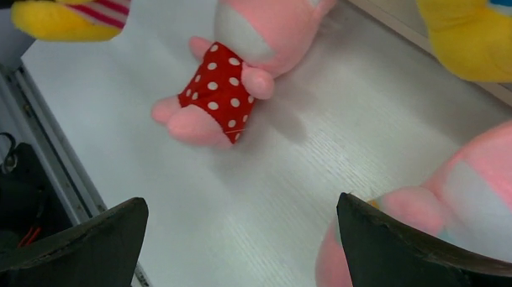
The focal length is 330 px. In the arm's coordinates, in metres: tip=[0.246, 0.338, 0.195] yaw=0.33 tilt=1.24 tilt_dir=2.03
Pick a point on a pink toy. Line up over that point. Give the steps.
Pink toy: pixel (467, 196)
Where the gripper would land: (315, 239)
Gap right in the image ≈ 0.102 m
Gap up in the image ≈ 0.007 m
Image right, in the arm's axes = (cos(yaw), sin(yaw)) = (cos(0.33), sin(0.33)) = (0.946, 0.324)
Image up, in the arm's axes = (-sin(yaw), cos(yaw)) = (-0.324, 0.946)
Move = gap right × image right + gap up × image up = 0.102 × (0.946, 0.324) + 0.007 × (-0.324, 0.946) = (0.094, 0.040) m
Goal = tip + move = (0.246, 0.338) + (0.094, 0.040) = (0.340, 0.378) m
Length of the move = √(0.094² + 0.040²) = 0.102 m
Already lined up (within 0.02 m)? 0.102 ≥ 0.02, so no
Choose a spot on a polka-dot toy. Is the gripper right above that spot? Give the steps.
Polka-dot toy: pixel (234, 65)
Where the gripper would land: (315, 239)
Gap right in the image ≈ -0.048 m
Gap up in the image ≈ 0.147 m
Image right, in the arm's axes = (cos(yaw), sin(yaw)) = (cos(0.33), sin(0.33)) = (0.946, 0.324)
Image up, in the arm's axes = (-sin(yaw), cos(yaw)) = (-0.324, 0.946)
Move = gap right × image right + gap up × image up = -0.048 × (0.946, 0.324) + 0.147 × (-0.324, 0.946) = (-0.093, 0.124) m
Goal = tip + move = (0.246, 0.338) + (-0.093, 0.124) = (0.153, 0.462) m
Length of the move = √((-0.093)² + 0.124²) = 0.155 m
Lined up (within 0.02 m)? 0.155 ≥ 0.02, so no
